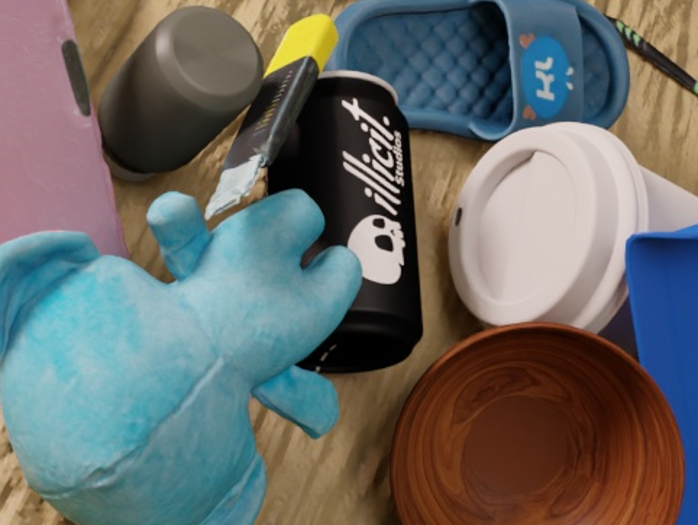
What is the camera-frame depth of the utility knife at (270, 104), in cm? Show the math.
Edges: (319, 14), (211, 220)
True span parallel to the image plane ≈ 11.5 cm
Span in the image = √((319 - 211)² + (220 - 14)²) = 233 px
Focal length ≈ 1330 px
Distance = focal length · true span / span in the image = 1330 · 11.5 / 233 = 65.6 cm
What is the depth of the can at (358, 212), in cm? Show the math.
Edges: (332, 71), (353, 374)
True span parallel to the image plane ≈ 16.1 cm
Span in the image = √((353 - 332)² + (374 - 71)²) = 304 px
Distance = focal length · true span / span in the image = 1330 · 16.1 / 304 = 70.4 cm
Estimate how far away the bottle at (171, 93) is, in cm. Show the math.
Edges: (110, 168), (247, 30)
True span parallel to the image plane ≈ 9.8 cm
Span in the image = √((247 - 110)² + (168 - 30)²) = 194 px
Distance = focal length · true span / span in the image = 1330 · 9.8 / 194 = 67.2 cm
